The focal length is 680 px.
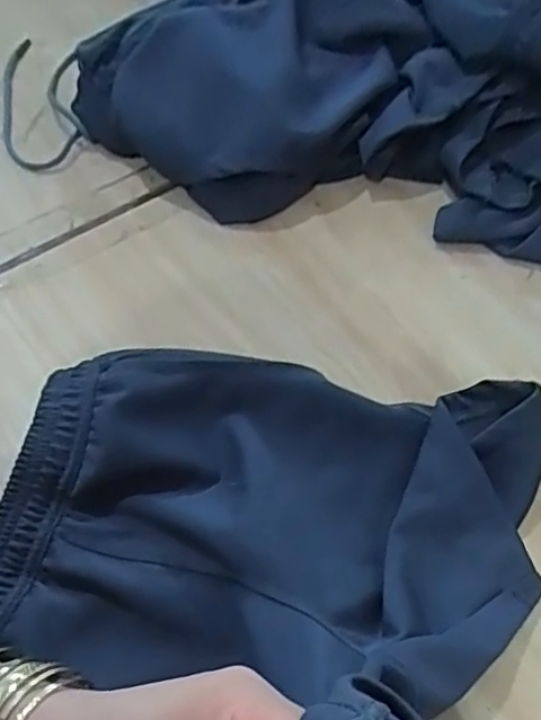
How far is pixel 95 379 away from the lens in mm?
437

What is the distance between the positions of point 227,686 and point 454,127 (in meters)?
0.494

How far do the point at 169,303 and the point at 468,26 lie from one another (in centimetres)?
32.0

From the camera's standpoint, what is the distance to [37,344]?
0.522 m

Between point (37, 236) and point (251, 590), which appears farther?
point (37, 236)

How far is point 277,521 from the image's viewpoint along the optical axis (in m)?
0.380

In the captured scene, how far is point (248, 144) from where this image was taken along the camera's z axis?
0.566 m

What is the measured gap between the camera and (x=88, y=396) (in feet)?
1.409

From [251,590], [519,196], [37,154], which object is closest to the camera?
[251,590]

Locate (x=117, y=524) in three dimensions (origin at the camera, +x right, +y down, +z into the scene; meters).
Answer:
(-0.094, 0.103, 0.404)

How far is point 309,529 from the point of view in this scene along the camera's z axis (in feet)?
1.251

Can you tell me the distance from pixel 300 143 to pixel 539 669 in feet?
1.332

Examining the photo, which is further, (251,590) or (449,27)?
(449,27)

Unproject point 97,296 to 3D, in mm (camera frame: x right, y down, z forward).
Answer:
(-131, -38, 543)

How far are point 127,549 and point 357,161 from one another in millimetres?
373

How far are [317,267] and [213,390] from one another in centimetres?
15.5

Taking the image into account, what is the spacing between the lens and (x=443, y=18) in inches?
25.12

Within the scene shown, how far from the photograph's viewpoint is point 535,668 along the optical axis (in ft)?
1.162

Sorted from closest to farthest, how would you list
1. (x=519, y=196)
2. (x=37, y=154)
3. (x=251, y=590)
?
(x=251, y=590) → (x=519, y=196) → (x=37, y=154)

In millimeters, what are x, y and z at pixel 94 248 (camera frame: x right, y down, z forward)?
(-139, -76, 578)

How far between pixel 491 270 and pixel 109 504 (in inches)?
13.15

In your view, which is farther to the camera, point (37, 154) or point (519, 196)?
point (37, 154)

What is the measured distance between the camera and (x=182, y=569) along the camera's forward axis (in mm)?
376
